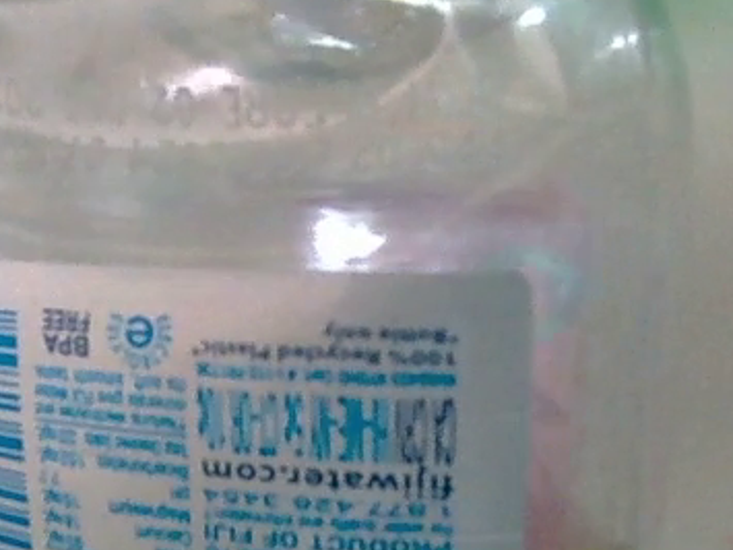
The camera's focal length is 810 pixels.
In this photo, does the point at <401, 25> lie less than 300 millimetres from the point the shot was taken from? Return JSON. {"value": true}
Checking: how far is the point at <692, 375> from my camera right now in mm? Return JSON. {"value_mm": 129}
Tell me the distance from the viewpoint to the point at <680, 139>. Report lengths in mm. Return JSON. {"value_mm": 130}
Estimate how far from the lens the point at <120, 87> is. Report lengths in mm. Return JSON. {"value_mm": 138}
